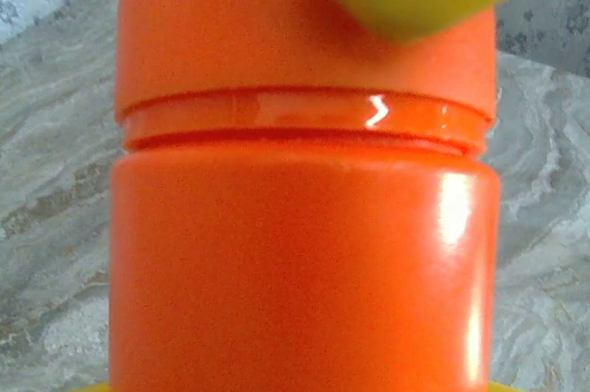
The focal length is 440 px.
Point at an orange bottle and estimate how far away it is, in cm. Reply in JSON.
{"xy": [306, 199], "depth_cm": 4.6}
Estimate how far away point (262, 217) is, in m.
0.05
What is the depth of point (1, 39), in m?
0.52
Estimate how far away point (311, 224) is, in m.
0.05
